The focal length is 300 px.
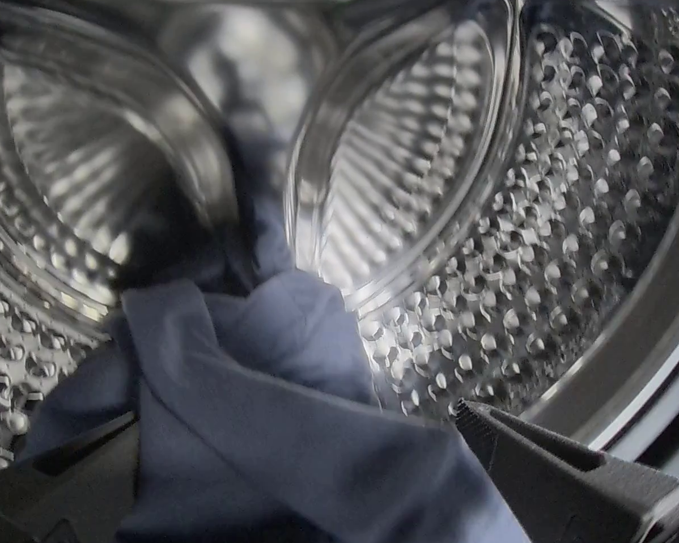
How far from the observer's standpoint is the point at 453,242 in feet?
1.00

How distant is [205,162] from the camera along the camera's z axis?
0.17m

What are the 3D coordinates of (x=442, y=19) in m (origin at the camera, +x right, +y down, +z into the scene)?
(0.087, -0.198, 0.183)

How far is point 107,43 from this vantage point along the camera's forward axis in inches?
4.23

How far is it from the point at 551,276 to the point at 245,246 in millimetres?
249

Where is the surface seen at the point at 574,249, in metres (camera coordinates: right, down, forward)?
(0.195, -0.016, 0.209)

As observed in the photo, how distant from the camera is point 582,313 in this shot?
0.642ft

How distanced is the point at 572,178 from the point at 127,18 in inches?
13.46

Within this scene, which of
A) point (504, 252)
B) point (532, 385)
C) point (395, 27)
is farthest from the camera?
point (504, 252)

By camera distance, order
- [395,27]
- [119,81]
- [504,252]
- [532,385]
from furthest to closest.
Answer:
[504,252], [532,385], [395,27], [119,81]

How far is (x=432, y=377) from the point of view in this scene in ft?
0.84

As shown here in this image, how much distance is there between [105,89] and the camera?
12.5 cm

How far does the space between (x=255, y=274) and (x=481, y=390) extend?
0.686 ft

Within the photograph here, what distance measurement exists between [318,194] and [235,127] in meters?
0.07

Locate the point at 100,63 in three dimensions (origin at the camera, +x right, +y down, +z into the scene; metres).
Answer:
(-0.138, -0.122, 0.114)

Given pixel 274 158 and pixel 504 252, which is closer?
pixel 274 158

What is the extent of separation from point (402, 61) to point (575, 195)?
18.0 cm

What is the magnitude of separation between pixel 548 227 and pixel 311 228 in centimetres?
20.7

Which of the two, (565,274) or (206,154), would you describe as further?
(565,274)

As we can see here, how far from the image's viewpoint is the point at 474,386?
23.3 cm

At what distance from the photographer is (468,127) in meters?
0.27

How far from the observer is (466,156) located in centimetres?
28.6
